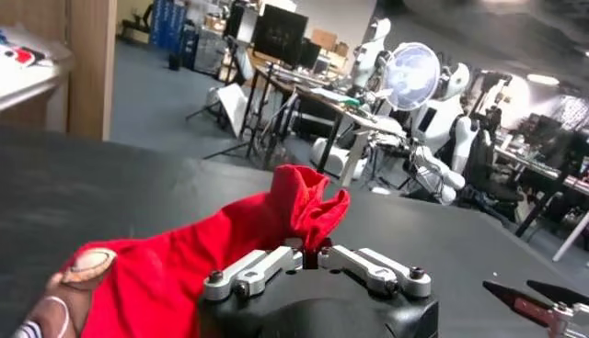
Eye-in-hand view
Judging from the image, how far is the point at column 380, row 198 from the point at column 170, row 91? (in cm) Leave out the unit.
391.1
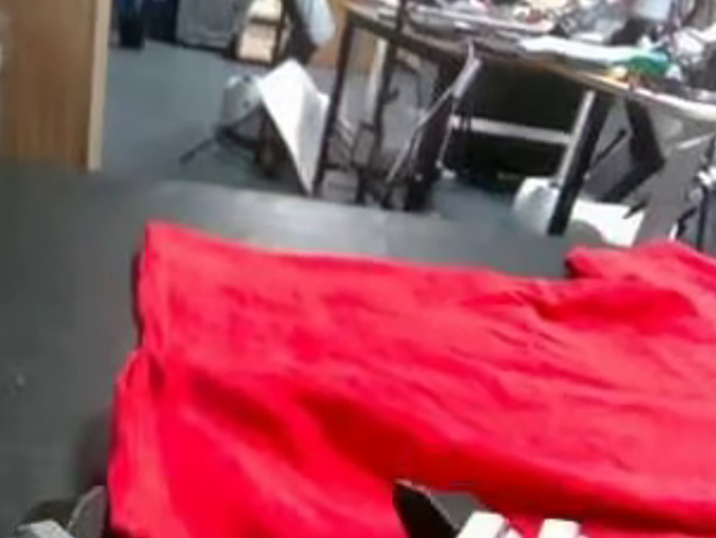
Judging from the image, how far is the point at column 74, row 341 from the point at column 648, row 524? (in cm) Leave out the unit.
25.3
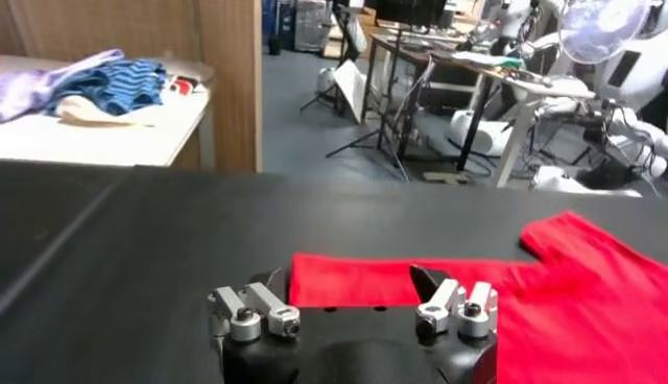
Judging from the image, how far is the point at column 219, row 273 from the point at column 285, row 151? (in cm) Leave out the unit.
215.9
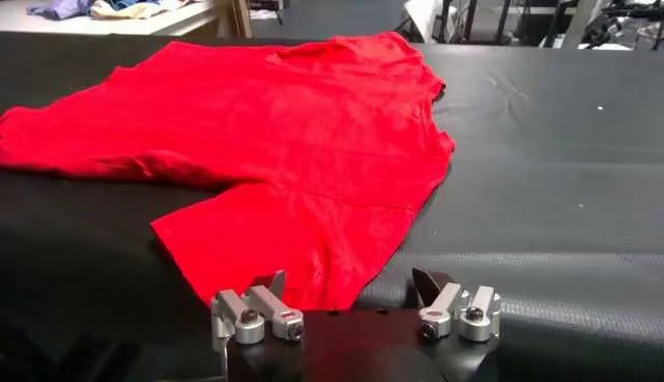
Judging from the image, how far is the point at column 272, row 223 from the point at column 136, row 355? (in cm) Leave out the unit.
12.0
